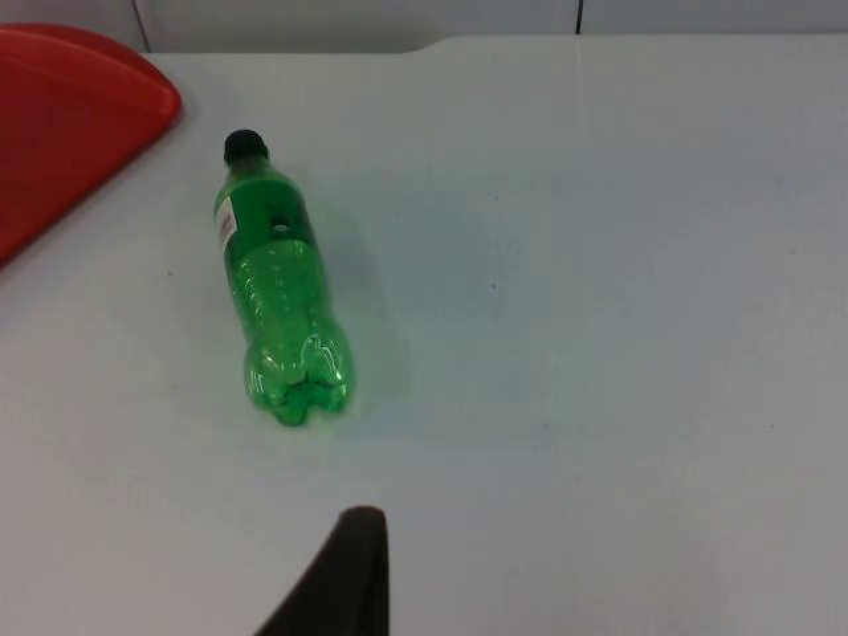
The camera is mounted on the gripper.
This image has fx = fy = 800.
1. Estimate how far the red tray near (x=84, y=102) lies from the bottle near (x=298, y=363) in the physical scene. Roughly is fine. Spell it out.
thirty-nine centimetres
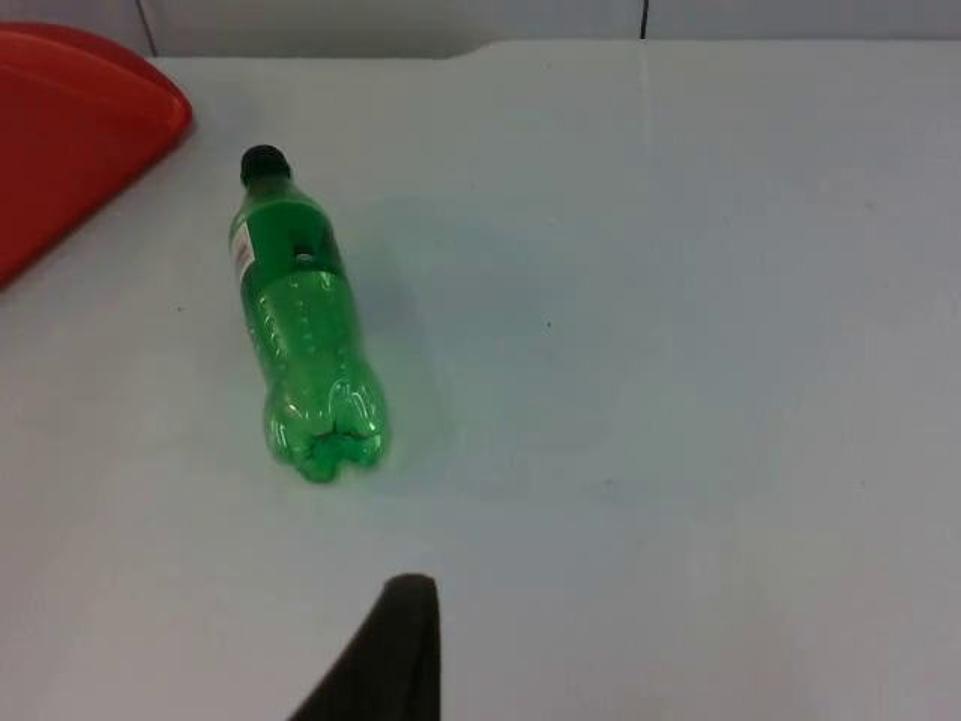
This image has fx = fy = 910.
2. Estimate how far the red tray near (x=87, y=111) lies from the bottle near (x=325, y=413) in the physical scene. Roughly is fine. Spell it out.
thirty-eight centimetres
